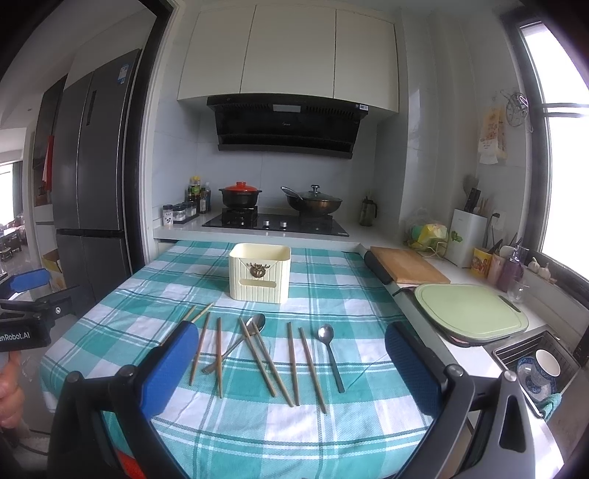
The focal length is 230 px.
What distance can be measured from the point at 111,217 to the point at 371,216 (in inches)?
62.16

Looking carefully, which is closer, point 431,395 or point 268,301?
point 431,395

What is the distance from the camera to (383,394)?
32.2cm

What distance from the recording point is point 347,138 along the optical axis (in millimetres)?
1253

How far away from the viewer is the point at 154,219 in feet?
3.30

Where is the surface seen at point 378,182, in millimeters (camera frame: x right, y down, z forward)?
(577, -476, 1351)

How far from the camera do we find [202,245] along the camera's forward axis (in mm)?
984

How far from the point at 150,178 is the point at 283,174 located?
874mm

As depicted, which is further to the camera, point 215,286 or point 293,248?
point 293,248

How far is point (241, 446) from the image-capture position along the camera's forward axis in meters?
0.22

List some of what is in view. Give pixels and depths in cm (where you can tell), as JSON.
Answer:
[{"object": "green board", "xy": [469, 311], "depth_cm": 44.6}, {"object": "cup", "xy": [545, 365]}, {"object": "wooden board", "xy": [405, 265], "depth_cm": 72.0}]

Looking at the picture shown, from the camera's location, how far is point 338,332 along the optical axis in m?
0.50

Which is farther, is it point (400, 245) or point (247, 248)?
point (400, 245)

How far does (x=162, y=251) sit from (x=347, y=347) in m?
1.02

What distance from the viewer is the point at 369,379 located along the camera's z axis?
0.36 metres

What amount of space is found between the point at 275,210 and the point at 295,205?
1.194ft

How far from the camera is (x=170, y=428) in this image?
22.1 cm

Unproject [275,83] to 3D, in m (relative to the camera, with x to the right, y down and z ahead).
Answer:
(-0.081, -0.907, 0.945)
